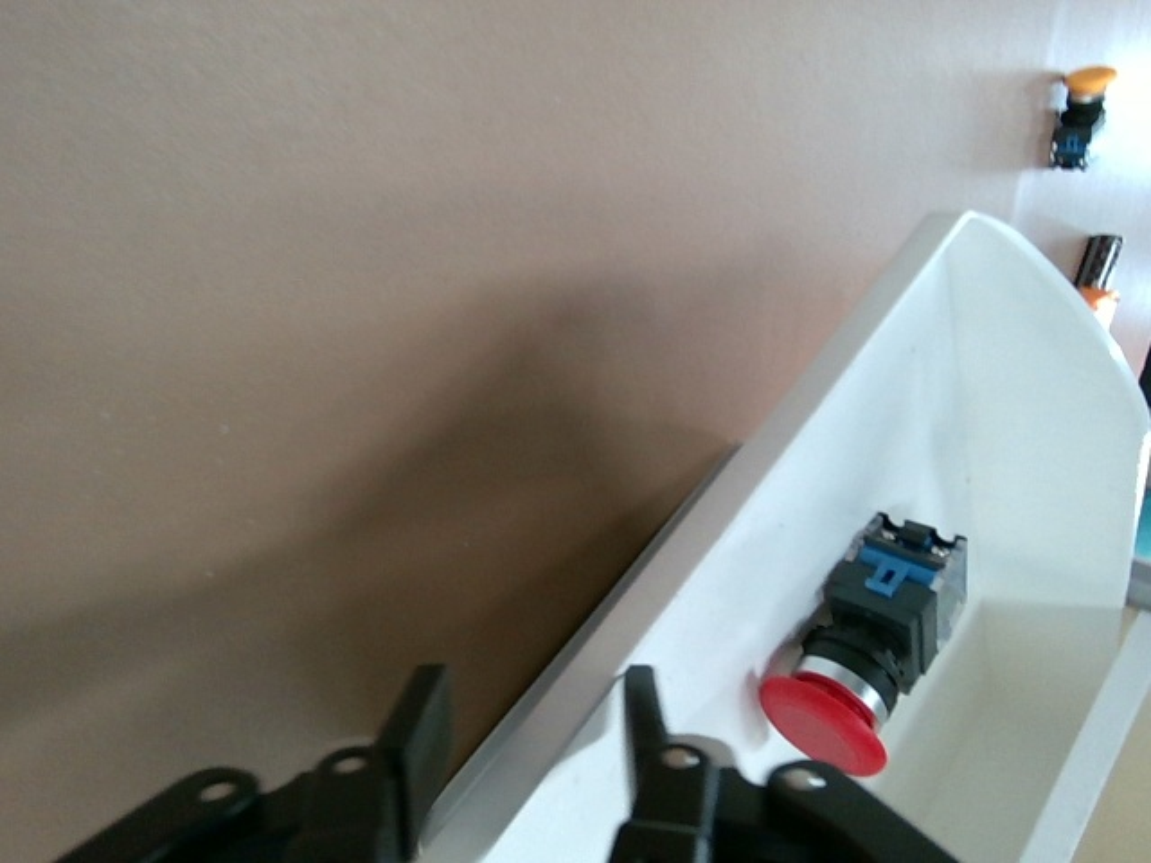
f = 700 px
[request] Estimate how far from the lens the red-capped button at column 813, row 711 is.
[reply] Approximately 20.9 centimetres.
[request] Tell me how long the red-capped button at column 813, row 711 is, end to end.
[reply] Approximately 4.1 centimetres.
